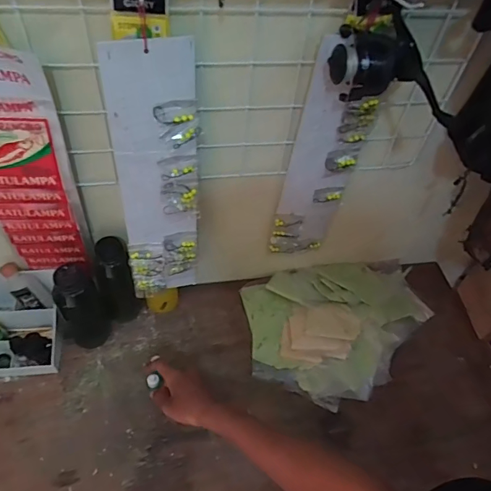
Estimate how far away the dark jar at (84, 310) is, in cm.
69.9
